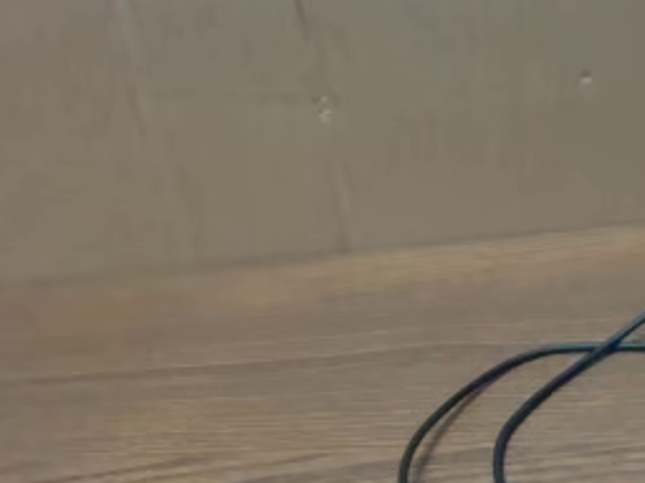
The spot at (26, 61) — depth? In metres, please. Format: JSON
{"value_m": 0.666}
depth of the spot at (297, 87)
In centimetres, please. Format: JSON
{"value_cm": 62.0}
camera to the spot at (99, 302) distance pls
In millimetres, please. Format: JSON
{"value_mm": 674}
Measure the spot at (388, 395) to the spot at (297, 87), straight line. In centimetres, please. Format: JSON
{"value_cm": 26.4}
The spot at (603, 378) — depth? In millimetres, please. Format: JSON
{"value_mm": 429}
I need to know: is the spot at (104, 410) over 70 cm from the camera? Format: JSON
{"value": false}
